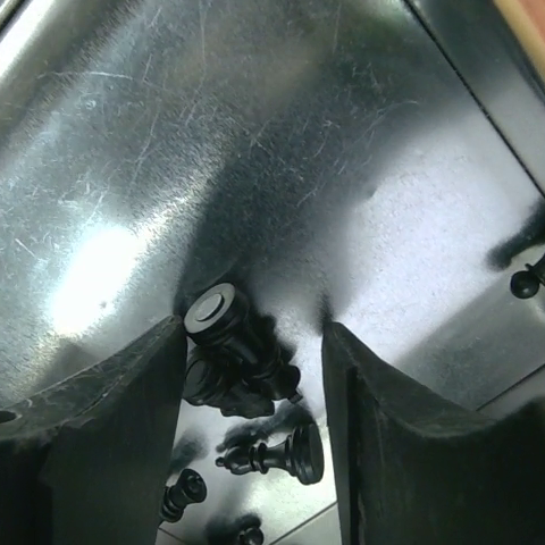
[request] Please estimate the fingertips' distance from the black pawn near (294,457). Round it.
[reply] 5 cm
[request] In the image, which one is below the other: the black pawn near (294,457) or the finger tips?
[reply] the black pawn near (294,457)
